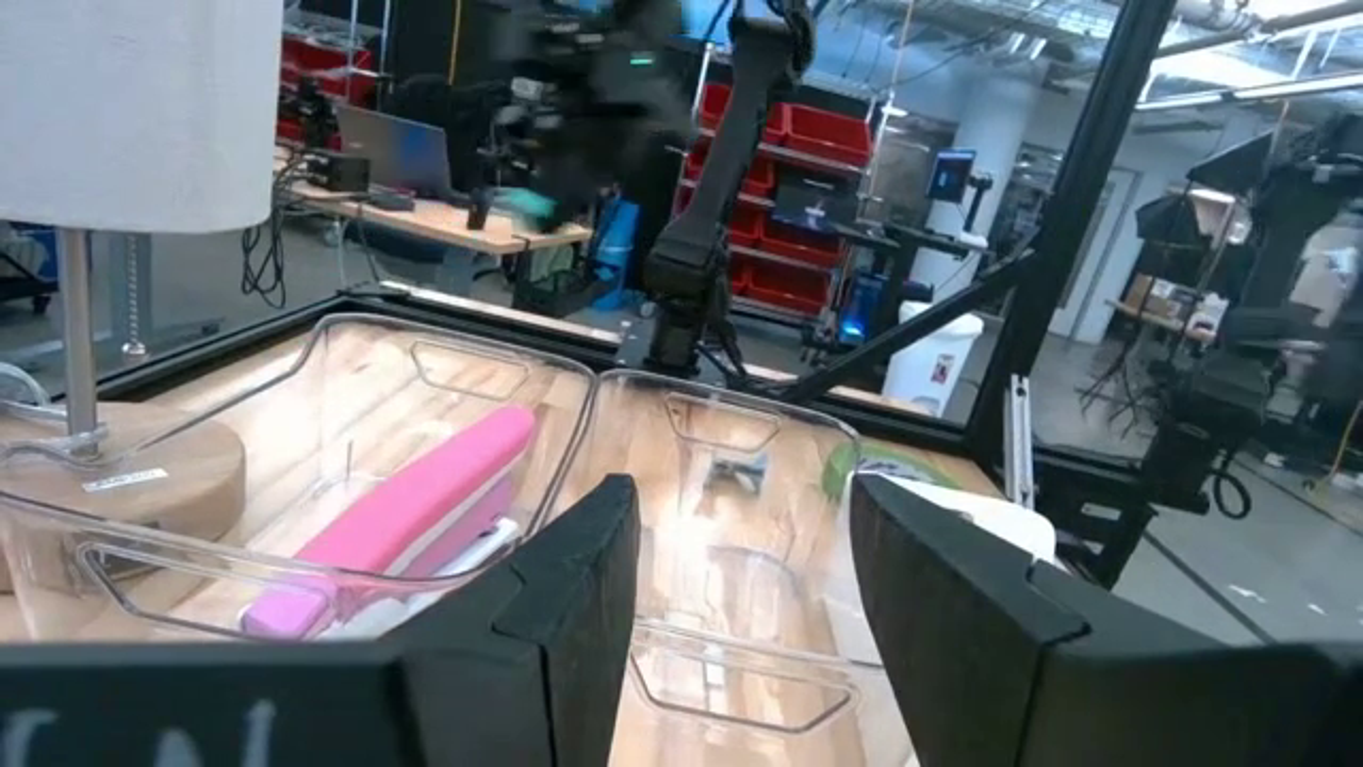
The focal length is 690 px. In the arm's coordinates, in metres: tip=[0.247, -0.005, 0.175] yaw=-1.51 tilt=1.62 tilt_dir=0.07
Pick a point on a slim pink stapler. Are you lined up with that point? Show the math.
Slim pink stapler: at (422, 514)
Spot straight below the gripper: below the picture
Error right in the picture ≈ -0.104 m
Error up in the picture ≈ 0.188 m
Picture right, in the arm's axes = (cos(yaw), sin(yaw)) = (cos(-1.51), sin(-1.51)) = (0.061, -0.998)
Picture up, in the arm's axes = (-sin(yaw), cos(yaw)) = (0.998, 0.061)
Move = error right * picture right + error up * picture up = -0.104 * (0.061, -0.998) + 0.188 * (0.998, 0.061) = (0.181, 0.115) m
Target = tip + move = (0.247, -0.005) + (0.181, 0.115) = (0.428, 0.110) m
Length of the move = sqrt(0.181^2 + 0.115^2) = 0.214 m
Lined up (within 0.02 m)? 0.214 >= 0.02, so no
